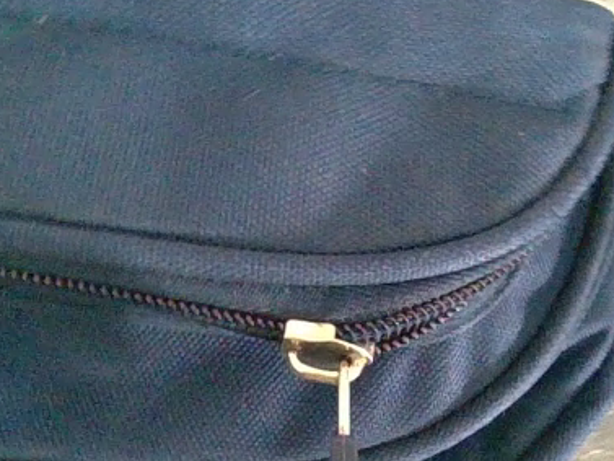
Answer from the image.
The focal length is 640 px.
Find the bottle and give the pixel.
not found
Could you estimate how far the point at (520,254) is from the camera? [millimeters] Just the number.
121
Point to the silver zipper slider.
(323,355)
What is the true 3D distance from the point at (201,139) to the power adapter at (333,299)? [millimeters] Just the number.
power adapter not visible
